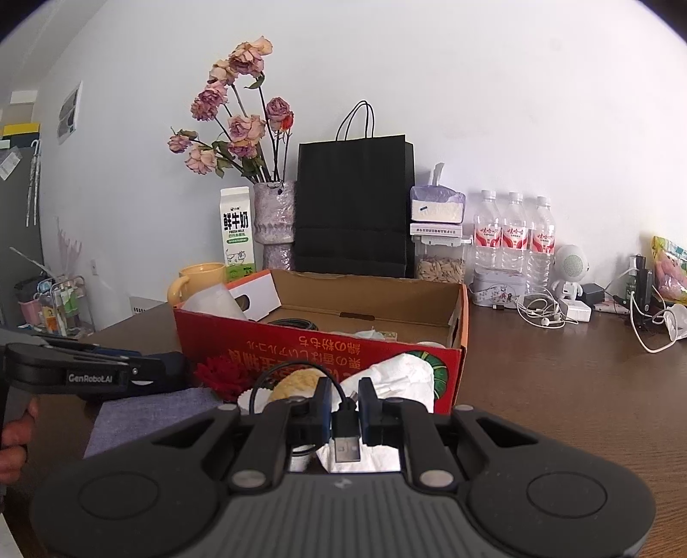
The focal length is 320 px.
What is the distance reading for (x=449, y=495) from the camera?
0.051 meters

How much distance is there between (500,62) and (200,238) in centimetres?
100.5

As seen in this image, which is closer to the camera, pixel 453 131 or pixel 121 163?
pixel 453 131

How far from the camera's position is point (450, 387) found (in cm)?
25.6

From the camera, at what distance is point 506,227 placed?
59.4cm

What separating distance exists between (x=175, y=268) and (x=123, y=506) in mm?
1177

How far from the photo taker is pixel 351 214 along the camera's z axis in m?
0.645

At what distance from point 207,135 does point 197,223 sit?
0.294 m

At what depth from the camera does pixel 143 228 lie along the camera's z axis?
106.3cm

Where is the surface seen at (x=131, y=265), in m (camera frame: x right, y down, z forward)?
(-0.929, -0.192, 1.162)

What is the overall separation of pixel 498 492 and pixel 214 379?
277 millimetres

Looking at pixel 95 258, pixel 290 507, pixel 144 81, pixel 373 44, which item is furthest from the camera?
pixel 95 258

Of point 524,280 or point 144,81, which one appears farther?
point 144,81

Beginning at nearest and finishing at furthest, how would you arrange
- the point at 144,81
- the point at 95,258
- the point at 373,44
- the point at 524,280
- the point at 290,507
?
1. the point at 290,507
2. the point at 524,280
3. the point at 373,44
4. the point at 144,81
5. the point at 95,258

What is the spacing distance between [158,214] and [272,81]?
2.113 ft

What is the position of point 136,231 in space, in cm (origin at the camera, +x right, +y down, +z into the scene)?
(-85.9, -32.3, 108.8)

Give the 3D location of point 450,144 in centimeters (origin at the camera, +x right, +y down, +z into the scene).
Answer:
(23.7, -37.0, 61.6)

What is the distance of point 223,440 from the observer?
2.81 inches

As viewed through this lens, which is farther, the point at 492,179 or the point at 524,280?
the point at 492,179

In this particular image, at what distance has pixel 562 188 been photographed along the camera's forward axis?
0.550 metres

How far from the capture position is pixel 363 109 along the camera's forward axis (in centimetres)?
65.3

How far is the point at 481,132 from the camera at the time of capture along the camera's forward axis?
0.582 meters

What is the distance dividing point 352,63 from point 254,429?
2.774 feet
